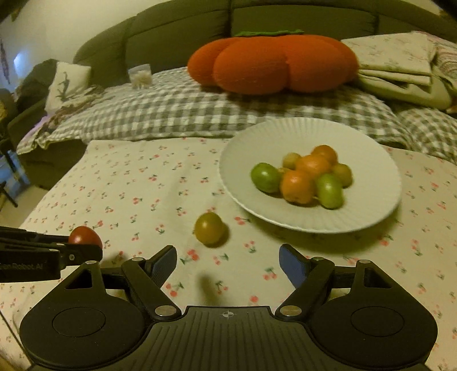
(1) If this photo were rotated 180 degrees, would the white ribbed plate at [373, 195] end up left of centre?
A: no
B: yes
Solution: B: yes
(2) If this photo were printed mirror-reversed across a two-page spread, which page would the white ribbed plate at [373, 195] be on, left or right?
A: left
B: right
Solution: A: left
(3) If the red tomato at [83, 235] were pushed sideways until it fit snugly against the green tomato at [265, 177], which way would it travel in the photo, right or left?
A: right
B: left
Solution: A: right
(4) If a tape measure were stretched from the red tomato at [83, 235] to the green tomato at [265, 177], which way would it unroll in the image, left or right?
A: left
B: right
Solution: B: right
